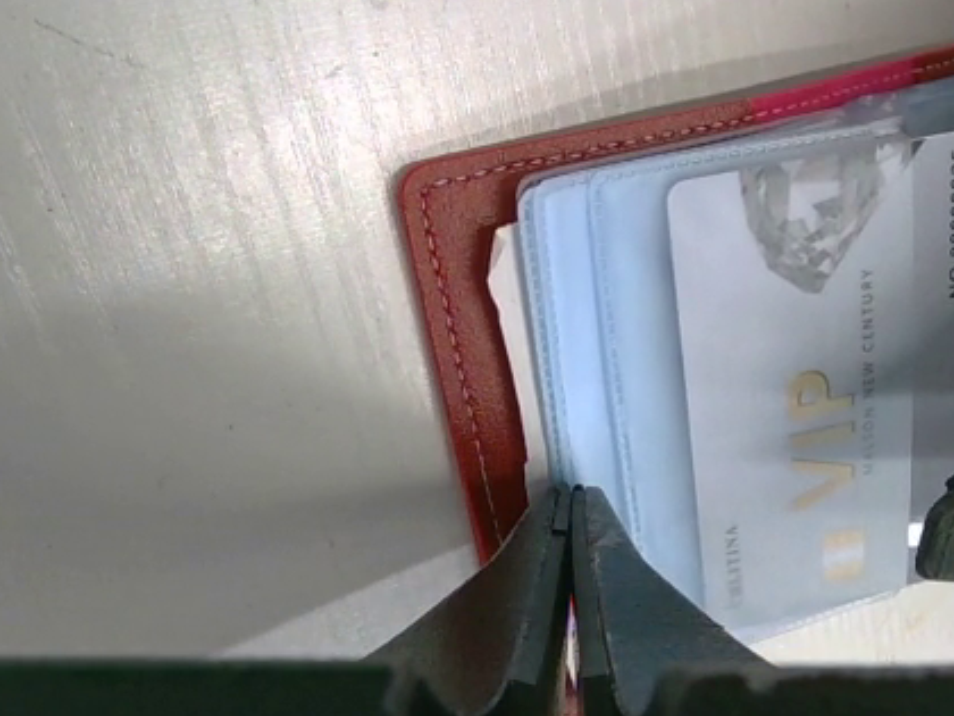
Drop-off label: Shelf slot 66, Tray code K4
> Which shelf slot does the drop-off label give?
The label gives shelf slot 66.
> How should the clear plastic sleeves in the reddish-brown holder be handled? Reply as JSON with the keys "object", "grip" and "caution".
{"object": "clear plastic sleeves", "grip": "pinch gently near the edge", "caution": "avoid pulling hard, as the thin plastic could tear or crease"}
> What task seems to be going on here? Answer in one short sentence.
The gripper seems to be handling a card holder, perhaps to turn its sleeves or move a card.
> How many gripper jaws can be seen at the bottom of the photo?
Two jaws
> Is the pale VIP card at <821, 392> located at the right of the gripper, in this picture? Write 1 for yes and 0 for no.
1
